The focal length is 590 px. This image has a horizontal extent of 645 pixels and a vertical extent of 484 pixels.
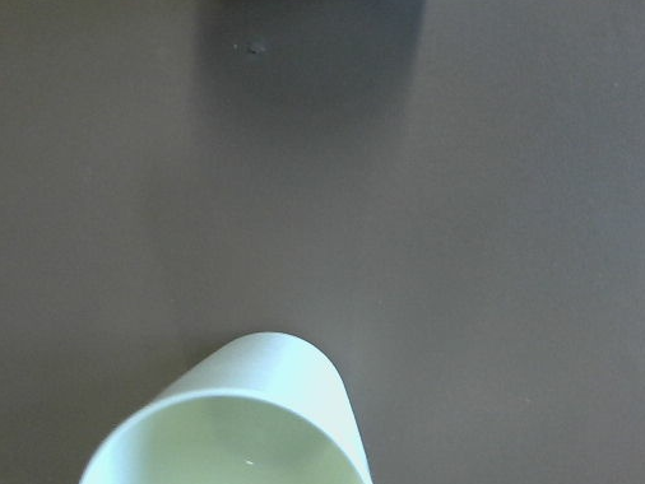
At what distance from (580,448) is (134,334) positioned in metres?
0.17

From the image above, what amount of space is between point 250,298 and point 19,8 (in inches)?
5.34

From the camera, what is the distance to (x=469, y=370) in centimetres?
22.1

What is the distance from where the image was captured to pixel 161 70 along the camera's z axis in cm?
21.3

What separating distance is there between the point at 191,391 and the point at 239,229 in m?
0.07

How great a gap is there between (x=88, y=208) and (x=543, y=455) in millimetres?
195

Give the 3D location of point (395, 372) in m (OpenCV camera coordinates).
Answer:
(0.028, 0.049, 0.223)

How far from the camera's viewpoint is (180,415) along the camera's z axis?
204 millimetres

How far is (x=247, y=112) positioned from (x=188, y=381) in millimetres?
97

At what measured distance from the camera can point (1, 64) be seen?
0.708 feet

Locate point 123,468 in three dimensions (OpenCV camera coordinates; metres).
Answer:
(-0.059, 0.067, 0.177)

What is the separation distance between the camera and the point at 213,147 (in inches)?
8.48

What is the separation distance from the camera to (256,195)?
0.22 m

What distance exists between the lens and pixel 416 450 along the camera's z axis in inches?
8.92

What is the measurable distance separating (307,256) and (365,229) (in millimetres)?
23

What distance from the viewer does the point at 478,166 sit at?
0.692ft

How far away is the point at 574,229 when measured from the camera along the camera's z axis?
0.696ft

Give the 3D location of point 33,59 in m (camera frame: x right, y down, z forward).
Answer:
(-0.106, -0.067, 0.215)
